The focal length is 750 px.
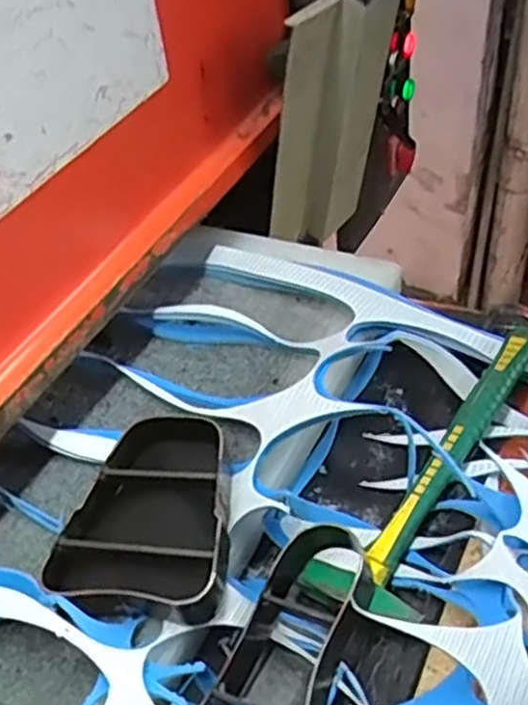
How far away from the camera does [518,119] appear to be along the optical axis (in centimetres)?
168.8

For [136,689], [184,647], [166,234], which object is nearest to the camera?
[136,689]

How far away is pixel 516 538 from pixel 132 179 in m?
0.47

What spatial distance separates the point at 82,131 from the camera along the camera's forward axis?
583 mm

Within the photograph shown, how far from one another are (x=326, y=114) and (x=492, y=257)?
1385 millimetres

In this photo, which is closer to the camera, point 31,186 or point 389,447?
point 31,186

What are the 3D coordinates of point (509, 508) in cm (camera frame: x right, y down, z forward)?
(17.1, 10.9, 51.2)

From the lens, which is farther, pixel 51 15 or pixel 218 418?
pixel 218 418

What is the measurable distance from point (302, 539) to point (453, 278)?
1699mm

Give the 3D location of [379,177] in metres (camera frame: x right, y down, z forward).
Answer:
(0.162, -0.245, 1.059)

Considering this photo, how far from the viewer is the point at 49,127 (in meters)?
0.55

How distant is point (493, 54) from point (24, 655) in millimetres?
1488

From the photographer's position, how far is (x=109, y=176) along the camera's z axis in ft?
2.28

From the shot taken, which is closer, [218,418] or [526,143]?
[218,418]

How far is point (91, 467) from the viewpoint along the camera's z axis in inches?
23.42

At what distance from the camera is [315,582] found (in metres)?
0.52

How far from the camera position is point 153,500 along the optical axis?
1.777 ft

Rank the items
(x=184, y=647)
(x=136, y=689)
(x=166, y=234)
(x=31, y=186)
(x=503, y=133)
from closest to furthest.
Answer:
1. (x=136, y=689)
2. (x=184, y=647)
3. (x=31, y=186)
4. (x=166, y=234)
5. (x=503, y=133)

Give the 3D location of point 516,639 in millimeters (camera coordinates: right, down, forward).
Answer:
(148, 168, 424)

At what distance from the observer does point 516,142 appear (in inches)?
69.02

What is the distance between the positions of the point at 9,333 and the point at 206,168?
0.817 ft

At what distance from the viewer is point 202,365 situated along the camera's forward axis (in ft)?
2.23
